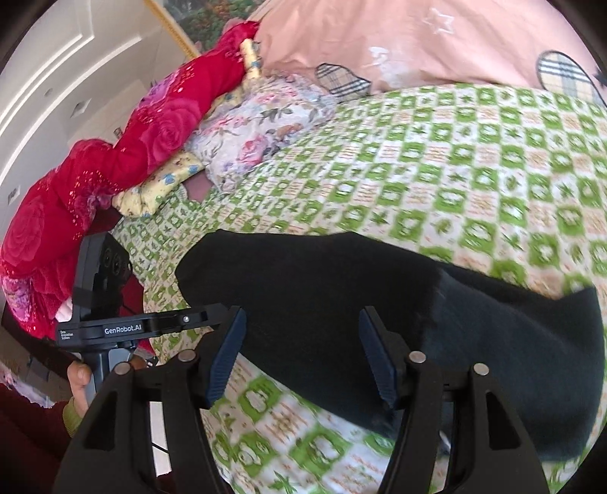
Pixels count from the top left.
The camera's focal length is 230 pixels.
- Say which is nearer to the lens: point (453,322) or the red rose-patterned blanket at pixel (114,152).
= point (453,322)
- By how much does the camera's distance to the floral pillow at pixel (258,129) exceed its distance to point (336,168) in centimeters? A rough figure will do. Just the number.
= 17
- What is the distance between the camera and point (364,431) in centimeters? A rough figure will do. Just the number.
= 13
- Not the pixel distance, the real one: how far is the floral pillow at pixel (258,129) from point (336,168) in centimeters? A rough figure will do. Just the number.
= 31
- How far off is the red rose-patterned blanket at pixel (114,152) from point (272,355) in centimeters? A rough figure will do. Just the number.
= 62
